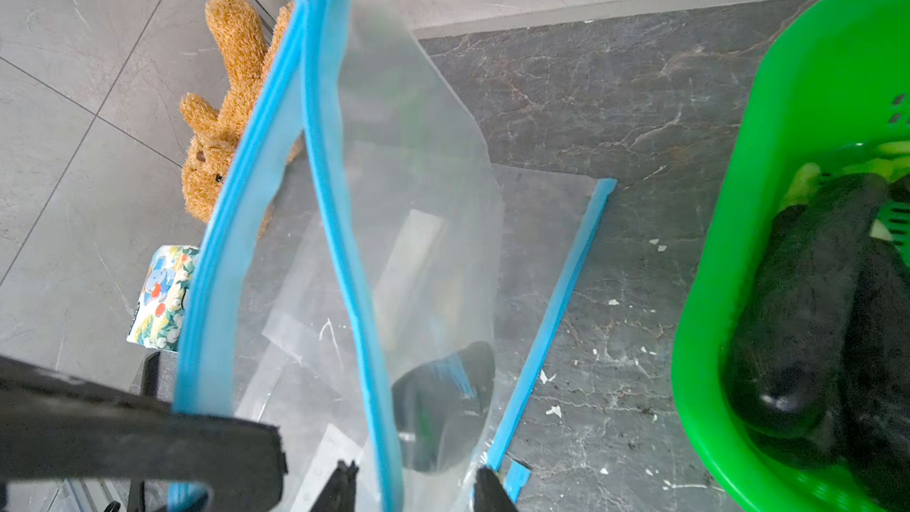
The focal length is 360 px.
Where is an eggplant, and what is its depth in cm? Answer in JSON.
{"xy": [783, 362], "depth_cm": 17.0}
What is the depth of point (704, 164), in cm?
27.7
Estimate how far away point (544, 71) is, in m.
0.376
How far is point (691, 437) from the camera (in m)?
0.165
